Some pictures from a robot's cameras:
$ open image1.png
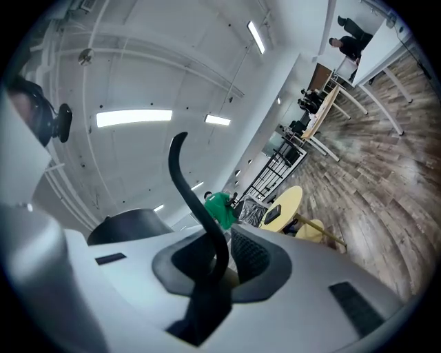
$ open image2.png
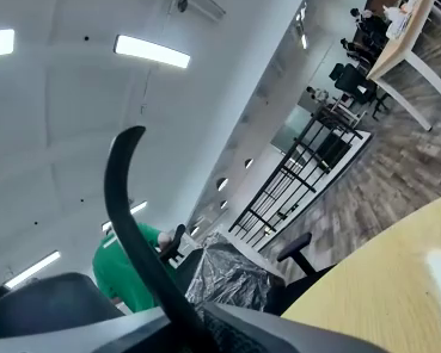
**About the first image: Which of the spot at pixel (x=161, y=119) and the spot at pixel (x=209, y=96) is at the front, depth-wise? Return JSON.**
{"result": "spot at pixel (x=161, y=119)"}

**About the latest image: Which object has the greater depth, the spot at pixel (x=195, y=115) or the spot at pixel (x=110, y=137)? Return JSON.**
{"result": "spot at pixel (x=195, y=115)"}

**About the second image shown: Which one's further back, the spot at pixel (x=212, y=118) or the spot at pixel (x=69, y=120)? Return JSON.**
{"result": "spot at pixel (x=212, y=118)"}

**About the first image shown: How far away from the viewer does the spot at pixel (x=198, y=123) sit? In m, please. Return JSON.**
{"result_m": 3.45}

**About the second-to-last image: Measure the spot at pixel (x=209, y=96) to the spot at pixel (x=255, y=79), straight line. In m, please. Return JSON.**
{"result_m": 2.25}

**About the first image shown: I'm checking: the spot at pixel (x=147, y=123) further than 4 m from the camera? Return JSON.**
{"result": false}

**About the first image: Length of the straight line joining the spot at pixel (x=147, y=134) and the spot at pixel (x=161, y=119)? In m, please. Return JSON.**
{"result_m": 1.21}

